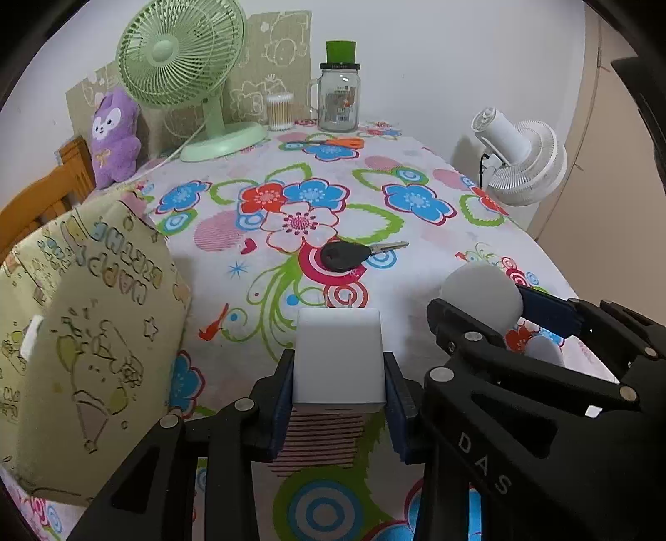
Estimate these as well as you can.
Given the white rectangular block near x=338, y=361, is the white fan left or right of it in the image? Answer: right
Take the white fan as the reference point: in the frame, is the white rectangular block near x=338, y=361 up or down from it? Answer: down
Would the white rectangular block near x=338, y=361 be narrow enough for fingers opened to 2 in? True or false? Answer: true
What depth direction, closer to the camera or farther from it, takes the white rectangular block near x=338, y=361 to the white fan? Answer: farther
